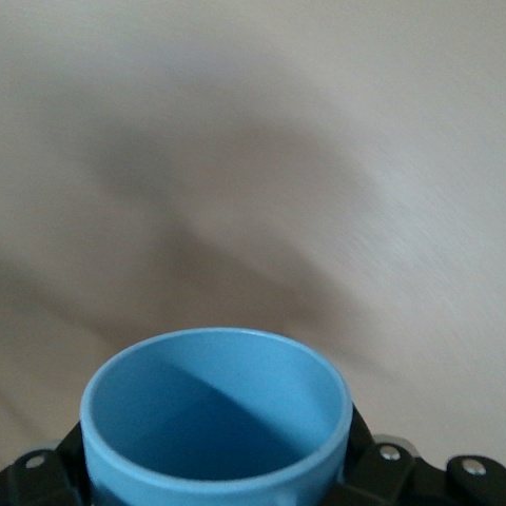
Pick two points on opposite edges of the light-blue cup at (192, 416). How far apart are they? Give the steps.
Real size ~ 7.3 cm
Edges: (80, 416), (351, 416)
Apparent size = 351 - 80 = 271 px
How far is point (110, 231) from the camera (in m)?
0.190
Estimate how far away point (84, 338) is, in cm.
20.4
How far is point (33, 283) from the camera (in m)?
0.200
